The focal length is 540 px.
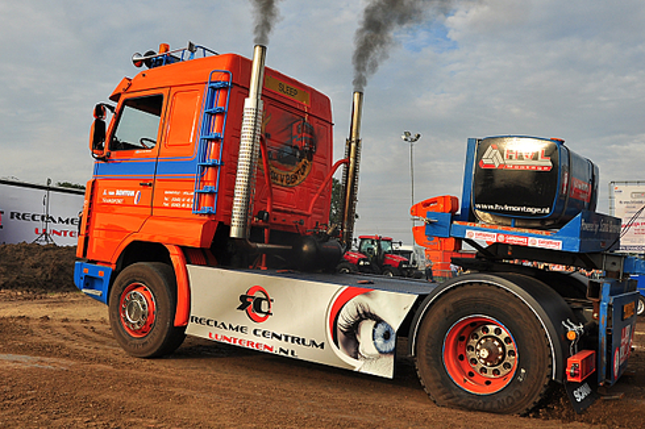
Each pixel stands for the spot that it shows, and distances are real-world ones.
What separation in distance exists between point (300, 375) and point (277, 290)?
111 cm

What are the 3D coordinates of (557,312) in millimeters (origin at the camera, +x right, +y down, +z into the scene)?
(1944, 810, 4563)

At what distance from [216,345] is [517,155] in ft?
17.2

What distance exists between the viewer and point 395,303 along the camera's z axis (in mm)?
5150

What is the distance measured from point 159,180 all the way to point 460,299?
3.97 meters

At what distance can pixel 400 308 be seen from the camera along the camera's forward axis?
511 cm

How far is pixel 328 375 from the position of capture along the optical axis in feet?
20.6

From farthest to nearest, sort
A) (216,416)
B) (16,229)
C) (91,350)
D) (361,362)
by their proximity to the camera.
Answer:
(16,229)
(91,350)
(361,362)
(216,416)

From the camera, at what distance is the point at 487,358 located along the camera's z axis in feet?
15.5

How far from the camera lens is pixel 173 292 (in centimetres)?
658

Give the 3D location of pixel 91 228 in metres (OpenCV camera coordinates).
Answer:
(-3.26, 0.19, 7.48)

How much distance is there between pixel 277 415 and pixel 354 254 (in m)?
20.4

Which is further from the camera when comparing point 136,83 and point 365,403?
point 136,83

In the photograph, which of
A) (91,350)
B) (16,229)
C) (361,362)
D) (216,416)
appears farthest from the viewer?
(16,229)

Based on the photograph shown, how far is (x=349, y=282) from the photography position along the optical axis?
19.6 feet

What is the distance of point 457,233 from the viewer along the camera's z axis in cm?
521

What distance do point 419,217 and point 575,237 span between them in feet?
5.29

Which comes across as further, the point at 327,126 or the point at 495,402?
the point at 327,126

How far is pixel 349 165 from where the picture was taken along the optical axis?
7.59 metres

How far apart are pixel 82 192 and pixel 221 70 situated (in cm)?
1942

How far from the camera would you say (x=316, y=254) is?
287 inches

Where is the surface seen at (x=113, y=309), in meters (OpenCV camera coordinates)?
(-2.76, 1.26, 7.04)

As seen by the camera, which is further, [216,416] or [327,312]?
[327,312]
